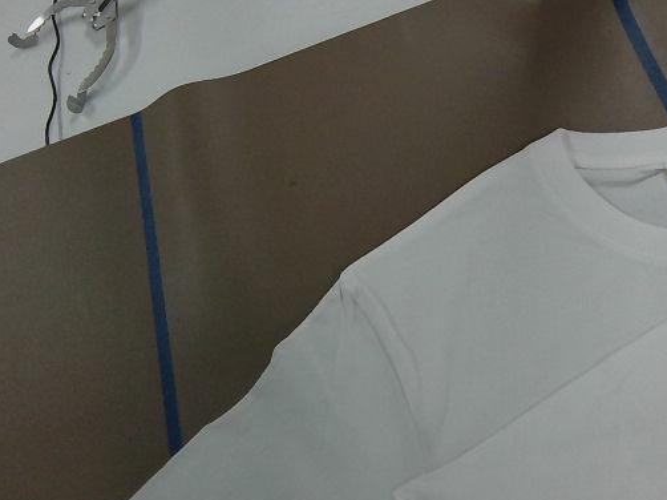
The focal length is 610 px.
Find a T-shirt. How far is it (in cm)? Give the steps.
Pixel: (573, 250)
Edges: (410, 226), (533, 408)
Size in the image = √((533 - 410)² + (408 - 226)²) = 220 px
Real size ≈ 14.4 cm
Depth = focal length · real size / size in the image = 610 · 14.4 / 220 = 39.9 cm
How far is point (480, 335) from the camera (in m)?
0.40
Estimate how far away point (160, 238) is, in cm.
48.0
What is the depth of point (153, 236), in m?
0.48
